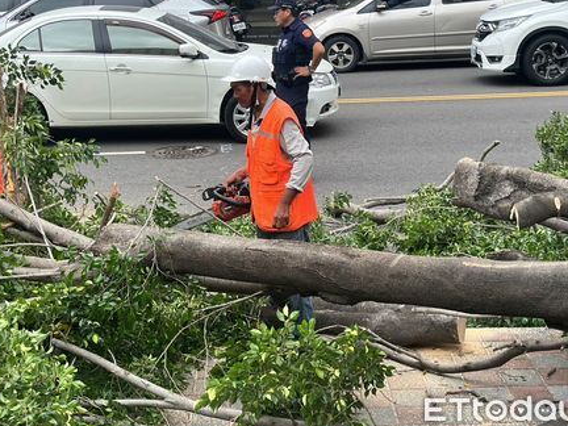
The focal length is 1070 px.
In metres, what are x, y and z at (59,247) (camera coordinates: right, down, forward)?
(-1.26, 0.20, 6.01)

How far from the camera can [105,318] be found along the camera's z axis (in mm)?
5331

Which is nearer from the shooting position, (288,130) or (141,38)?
(288,130)

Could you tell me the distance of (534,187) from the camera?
16.4ft

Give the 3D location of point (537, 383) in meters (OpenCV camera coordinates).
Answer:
(1.33, 0.90, 5.66)

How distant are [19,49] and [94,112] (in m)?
5.12

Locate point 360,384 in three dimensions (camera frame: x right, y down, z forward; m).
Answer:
(0.35, 0.78, 4.86)

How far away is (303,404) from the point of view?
4.75 meters

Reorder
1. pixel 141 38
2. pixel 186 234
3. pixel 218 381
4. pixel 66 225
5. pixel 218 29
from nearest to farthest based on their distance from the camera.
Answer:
pixel 218 381 < pixel 186 234 < pixel 66 225 < pixel 141 38 < pixel 218 29

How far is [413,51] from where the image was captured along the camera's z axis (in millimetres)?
17645

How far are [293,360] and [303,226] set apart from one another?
136 centimetres

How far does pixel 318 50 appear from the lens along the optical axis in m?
10.2

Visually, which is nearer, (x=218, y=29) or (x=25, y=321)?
(x=25, y=321)

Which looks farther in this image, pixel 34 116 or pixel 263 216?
pixel 34 116

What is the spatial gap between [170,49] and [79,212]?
5.53m

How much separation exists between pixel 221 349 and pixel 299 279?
64cm

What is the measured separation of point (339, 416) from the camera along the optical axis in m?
4.78

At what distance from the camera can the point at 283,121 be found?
5720 millimetres

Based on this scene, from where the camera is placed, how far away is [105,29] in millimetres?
12438

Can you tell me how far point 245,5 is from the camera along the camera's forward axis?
1021 inches

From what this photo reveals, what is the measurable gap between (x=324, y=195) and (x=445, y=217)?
2.76 metres

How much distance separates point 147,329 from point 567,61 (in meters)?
11.1

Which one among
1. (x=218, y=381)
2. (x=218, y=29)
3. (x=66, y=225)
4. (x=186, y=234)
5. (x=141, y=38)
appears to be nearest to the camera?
(x=218, y=381)
